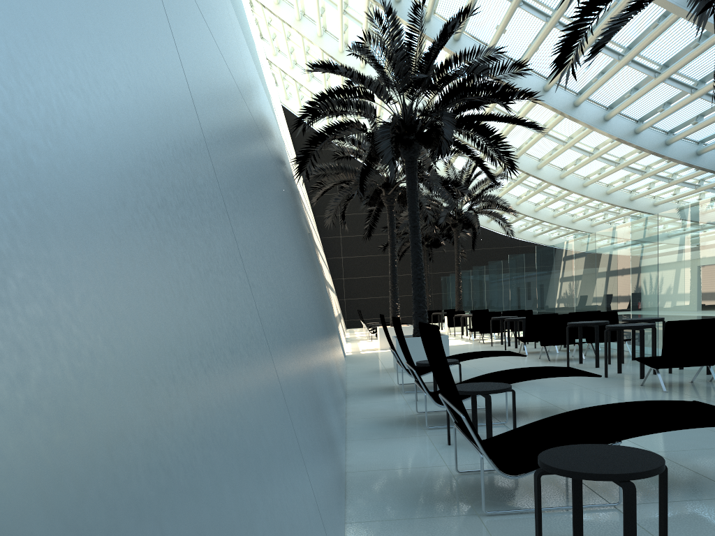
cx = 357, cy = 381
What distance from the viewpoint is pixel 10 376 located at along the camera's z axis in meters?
0.66

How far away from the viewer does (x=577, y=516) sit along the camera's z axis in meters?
3.20

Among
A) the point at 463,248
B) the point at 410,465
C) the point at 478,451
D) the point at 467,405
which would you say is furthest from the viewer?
the point at 463,248

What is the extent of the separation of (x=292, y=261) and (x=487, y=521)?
10.8 feet

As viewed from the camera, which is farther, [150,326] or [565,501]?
[565,501]

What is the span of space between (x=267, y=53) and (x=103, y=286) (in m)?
31.5

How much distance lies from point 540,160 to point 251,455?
24.4 meters

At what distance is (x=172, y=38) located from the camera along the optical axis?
242 centimetres

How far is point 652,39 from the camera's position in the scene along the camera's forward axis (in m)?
12.9

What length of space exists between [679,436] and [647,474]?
3079 millimetres

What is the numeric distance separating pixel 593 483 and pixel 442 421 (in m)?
2.54

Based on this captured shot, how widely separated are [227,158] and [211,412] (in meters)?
2.09

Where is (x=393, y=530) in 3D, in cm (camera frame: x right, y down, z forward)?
(21, 86, 349)

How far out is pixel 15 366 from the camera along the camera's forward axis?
0.67 meters

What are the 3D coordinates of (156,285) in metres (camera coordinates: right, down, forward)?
(-0.42, -0.20, 1.27)

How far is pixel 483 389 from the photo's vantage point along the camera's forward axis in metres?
5.23

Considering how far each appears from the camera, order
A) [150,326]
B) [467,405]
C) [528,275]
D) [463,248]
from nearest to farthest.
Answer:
[150,326] < [467,405] < [528,275] < [463,248]

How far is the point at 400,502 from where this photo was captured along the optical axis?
397 centimetres

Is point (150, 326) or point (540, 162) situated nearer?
point (150, 326)

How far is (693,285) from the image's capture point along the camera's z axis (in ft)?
33.6

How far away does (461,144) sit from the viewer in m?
12.3

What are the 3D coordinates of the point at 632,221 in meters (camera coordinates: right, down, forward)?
(5.09, -2.95, 11.24)
